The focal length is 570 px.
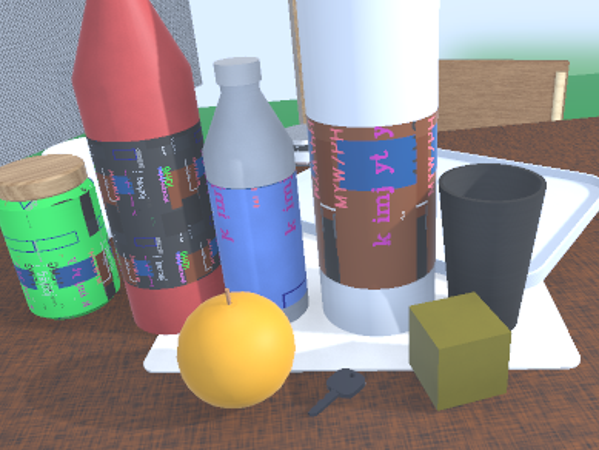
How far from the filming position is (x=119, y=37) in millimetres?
355

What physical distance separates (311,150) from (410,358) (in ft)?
0.50

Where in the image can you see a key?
(341,387)

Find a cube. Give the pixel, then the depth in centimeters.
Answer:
(458, 350), 32.2 centimeters

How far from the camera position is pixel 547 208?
56.2cm

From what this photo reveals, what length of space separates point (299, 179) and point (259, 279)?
0.29 metres

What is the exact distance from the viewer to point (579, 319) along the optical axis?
40.4 cm

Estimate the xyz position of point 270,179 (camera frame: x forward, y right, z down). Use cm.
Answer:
(38.3, -1.9, -3.0)

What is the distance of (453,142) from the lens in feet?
2.58

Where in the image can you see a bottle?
[140, 120]

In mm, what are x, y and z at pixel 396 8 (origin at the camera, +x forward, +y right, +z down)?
(314, 54, -120)

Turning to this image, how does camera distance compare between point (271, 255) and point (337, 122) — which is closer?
point (337, 122)

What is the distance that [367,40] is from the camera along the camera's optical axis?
12.60 inches

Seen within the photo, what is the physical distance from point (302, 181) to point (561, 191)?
0.29 metres

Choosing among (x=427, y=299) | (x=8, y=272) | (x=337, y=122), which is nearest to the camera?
(x=337, y=122)

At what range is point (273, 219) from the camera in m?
0.40

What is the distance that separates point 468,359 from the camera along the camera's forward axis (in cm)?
32.6

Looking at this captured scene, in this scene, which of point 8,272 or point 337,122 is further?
point 8,272

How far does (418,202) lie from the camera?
371mm

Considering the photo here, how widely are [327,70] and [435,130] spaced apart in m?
0.08
